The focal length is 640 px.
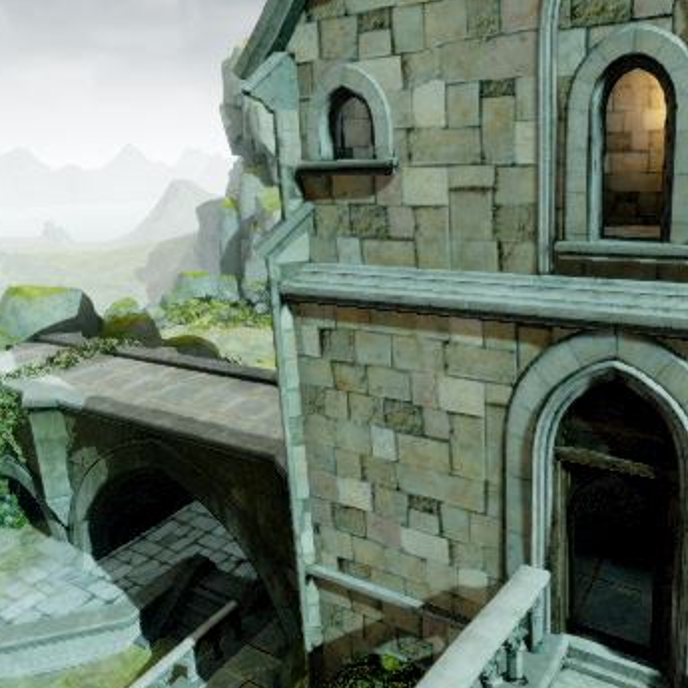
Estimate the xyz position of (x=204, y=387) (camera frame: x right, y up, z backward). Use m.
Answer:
(-3.87, -1.17, -18.77)

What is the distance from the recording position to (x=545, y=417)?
23.9 feet

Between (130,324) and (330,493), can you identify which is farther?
(130,324)

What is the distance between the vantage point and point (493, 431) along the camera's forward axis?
25.7ft

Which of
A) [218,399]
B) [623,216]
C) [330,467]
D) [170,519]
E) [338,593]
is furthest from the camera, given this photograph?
[170,519]

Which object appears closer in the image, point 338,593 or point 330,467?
point 330,467

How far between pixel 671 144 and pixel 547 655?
6.11 m

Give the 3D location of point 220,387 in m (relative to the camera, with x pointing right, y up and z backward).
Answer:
(-3.41, -1.17, -18.66)

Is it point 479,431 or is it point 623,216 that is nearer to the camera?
point 479,431

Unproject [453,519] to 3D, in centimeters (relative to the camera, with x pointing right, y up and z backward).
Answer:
(150, -230, -856)

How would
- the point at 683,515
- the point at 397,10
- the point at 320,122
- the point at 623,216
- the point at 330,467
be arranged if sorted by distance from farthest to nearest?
1. the point at 623,216
2. the point at 330,467
3. the point at 320,122
4. the point at 397,10
5. the point at 683,515

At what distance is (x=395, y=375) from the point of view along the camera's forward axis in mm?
8460

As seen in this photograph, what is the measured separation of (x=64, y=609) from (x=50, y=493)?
10.7 ft

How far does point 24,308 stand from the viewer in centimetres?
2506

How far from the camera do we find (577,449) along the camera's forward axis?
7.30 metres

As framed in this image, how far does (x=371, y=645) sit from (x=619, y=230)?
378 inches

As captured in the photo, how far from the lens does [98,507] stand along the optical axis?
18.8m

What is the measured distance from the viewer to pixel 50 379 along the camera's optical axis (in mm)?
20576

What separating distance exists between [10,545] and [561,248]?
20.0 metres

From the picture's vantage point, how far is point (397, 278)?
26.7ft

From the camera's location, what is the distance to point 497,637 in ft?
20.8

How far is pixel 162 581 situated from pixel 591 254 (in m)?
15.7

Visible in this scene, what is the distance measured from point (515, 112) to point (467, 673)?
5.62m
